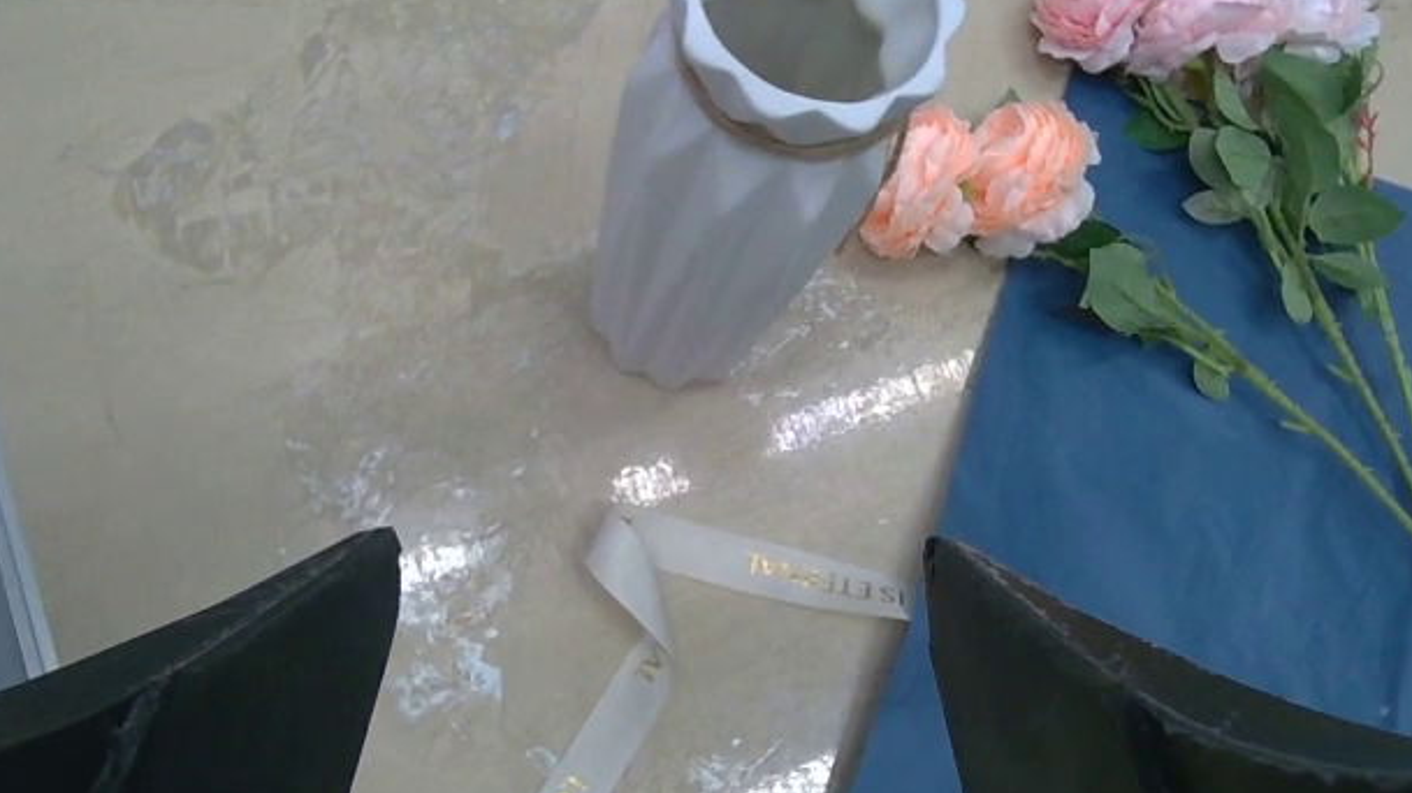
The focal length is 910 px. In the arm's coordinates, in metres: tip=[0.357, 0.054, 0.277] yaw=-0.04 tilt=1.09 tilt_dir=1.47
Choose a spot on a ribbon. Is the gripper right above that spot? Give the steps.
Ribbon: at (638, 546)
Going straight down, the gripper lands at: (606, 602)
Offset right in the image ≈ 0.012 m
Offset up in the image ≈ 0.024 m
Image right, in the arm's axes = (cos(yaw), sin(yaw)) = (cos(-0.04), sin(-0.04)) = (0.999, -0.040)
Image up, in the arm's axes = (-sin(yaw), cos(yaw)) = (0.040, 0.999)
Move = offset right * image right + offset up * image up = 0.012 * (0.999, -0.040) + 0.024 * (0.040, 0.999) = (0.013, 0.023) m
Goal = tip + move = (0.357, 0.054) + (0.013, 0.023) = (0.370, 0.077) m
Length of the move = sqrt(0.013^2 + 0.023^2) = 0.026 m
Lined up (within 0.02 m)? 0.026 >= 0.02, so no
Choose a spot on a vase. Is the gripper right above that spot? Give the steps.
Vase: at (794, 54)
Going straight down, the gripper lands at: (606, 602)
Offset right in the image ≈ 0.041 m
Offset up in the image ≈ 0.147 m
Image right, in the arm's axes = (cos(yaw), sin(yaw)) = (cos(-0.04), sin(-0.04)) = (0.999, -0.040)
Image up, in the arm's axes = (-sin(yaw), cos(yaw)) = (0.040, 0.999)
Move = offset right * image right + offset up * image up = 0.041 * (0.999, -0.040) + 0.147 * (0.040, 0.999) = (0.047, 0.145) m
Goal = tip + move = (0.357, 0.054) + (0.047, 0.145) = (0.404, 0.199) m
Length of the move = sqrt(0.047^2 + 0.145^2) = 0.152 m
Lined up (within 0.02 m)? 0.152 >= 0.02, so no
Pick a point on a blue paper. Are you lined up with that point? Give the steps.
Blue paper: at (1199, 525)
Going straight down, the gripper lands at: (606, 602)
Offset right in the image ≈ 0.300 m
Offset up in the image ≈ 0.041 m
Image right, in the arm's axes = (cos(yaw), sin(yaw)) = (cos(-0.04), sin(-0.04)) = (0.999, -0.040)
Image up, in the arm's axes = (-sin(yaw), cos(yaw)) = (0.040, 0.999)
Move = offset right * image right + offset up * image up = 0.300 * (0.999, -0.040) + 0.041 * (0.040, 0.999) = (0.301, 0.029) m
Goal = tip + move = (0.357, 0.054) + (0.301, 0.029) = (0.658, 0.083) m
Length of the move = sqrt(0.301^2 + 0.029^2) = 0.302 m
Lined up (within 0.02 m)? 0.302 >= 0.02, so no
